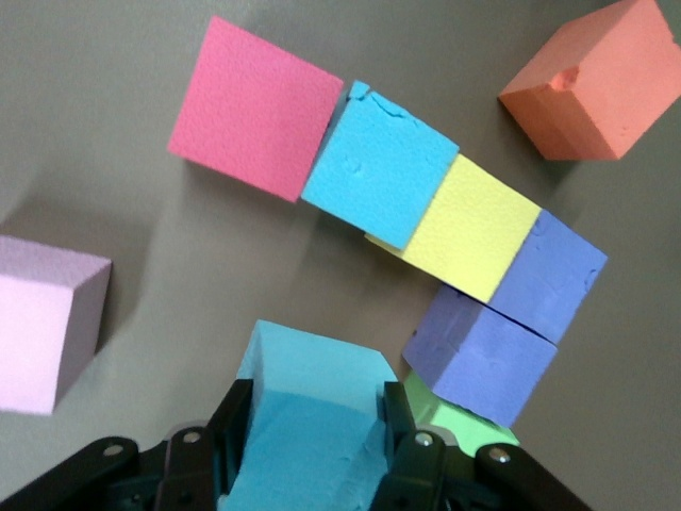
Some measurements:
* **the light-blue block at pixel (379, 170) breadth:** 5.8 cm
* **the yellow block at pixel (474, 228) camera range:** 21.3 cm
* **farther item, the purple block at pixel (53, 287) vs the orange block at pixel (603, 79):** The orange block
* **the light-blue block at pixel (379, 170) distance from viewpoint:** 19.6 cm
